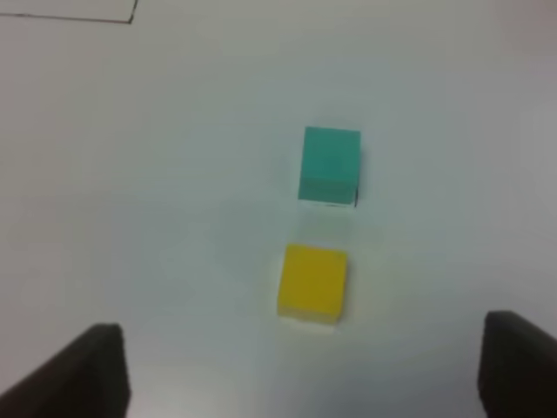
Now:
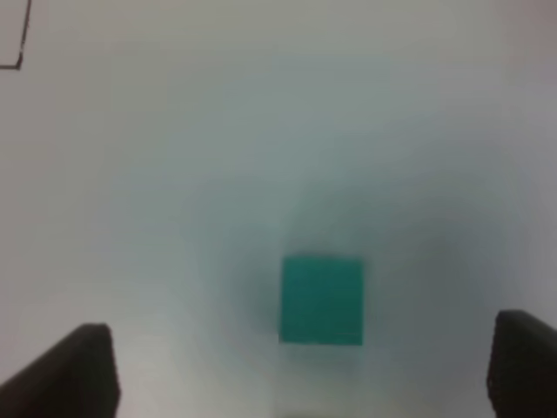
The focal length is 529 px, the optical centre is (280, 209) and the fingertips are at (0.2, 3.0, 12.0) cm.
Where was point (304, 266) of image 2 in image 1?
[319, 133]
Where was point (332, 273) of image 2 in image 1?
[338, 139]
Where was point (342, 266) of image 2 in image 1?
[345, 134]
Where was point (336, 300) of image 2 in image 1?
[340, 155]
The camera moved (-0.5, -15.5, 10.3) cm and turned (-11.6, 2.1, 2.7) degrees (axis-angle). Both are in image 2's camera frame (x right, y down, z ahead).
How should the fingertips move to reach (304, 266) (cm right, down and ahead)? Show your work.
In image 1: (319, 133)
Lens distortion: small
Corrected for the turn = (319, 133) rotated by (11.6, -2.1, -2.7) degrees = (295, 18)
Shift in y = 18 - 266 = -248 px
Pixels from centre = 18 - 209 = -191 px
Depth = (focal length * move down - pixels from centre * move ahead) / shift = (529 * (-15.5) - (-191) * 10.3) / (-248) = (-8199.5 - (-1967.3)) / (-248) = -6232.2 / (-248) = 25.1 cm
Right of the camera = (x - centre x) * depth / focal length = (304 - 280) * 25.1 / 529 = 1.1 cm
Down from the camera = (y - centre y) * depth / focal length = (266 - 209) * 25.1 / 529 = 2.7 cm
Offset = (right, down, depth) - fingertips = (1.1, 2.7, 25.1) - (0.2, 3.0, 12.0) = (0.9, -0.3, 13.1) cm
Between the fingers? no
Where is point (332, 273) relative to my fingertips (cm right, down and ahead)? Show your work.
In image 1: (338, 139)
Lens distortion: small
Corrected for the turn = (338, 139) rotated by (11.6, -2.1, -2.7) degrees = (315, 24)
Shift in y = 24 - 273 = -249 px
Pixels from centre = 24 - 209 = -185 px
Depth = (focal length * move down - pixels from centre * move ahead) / shift = (529 * (-15.5) - (-185) * 10.3) / (-249) = (-8199.5 - (-1905.5)) / (-249) = -6294 / (-249) = 25.3 cm
Right of the camera = (x - centre x) * depth / focal length = (332 - 280) * 25.3 / 529 = 2.5 cm
Down from the camera = (y - centre y) * depth / focal length = (273 - 209) * 25.3 / 529 = 3.1 cm
Offset = (right, down, depth) - fingertips = (2.5, 3.1, 25.3) - (0.2, 3.0, 12.0) = (2.3, 0.1, 13.3) cm
Between the fingers? no
